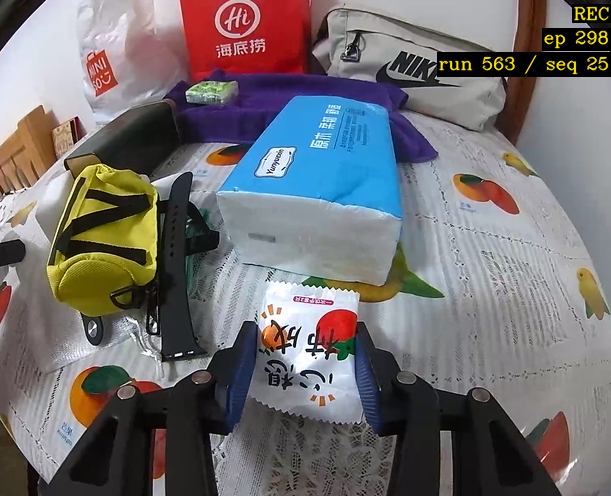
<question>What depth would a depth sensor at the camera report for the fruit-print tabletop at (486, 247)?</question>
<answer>Approx. 16.5 cm.</answer>
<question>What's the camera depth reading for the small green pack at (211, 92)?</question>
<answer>Approx. 33.0 cm.</answer>
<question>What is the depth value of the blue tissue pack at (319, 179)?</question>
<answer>Approx. 11.3 cm.</answer>
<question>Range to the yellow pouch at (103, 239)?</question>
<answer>Approx. 11.4 cm.</answer>
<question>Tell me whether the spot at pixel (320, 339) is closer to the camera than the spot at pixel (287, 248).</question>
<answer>Yes.</answer>
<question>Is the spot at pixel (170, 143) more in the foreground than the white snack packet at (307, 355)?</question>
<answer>No.</answer>
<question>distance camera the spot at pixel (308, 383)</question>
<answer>Approx. 9.9 cm.</answer>
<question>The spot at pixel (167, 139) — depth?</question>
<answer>Approx. 23.9 cm.</answer>
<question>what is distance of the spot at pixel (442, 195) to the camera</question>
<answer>Approx. 20.3 cm.</answer>
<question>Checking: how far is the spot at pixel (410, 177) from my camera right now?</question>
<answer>Approx. 21.8 cm.</answer>
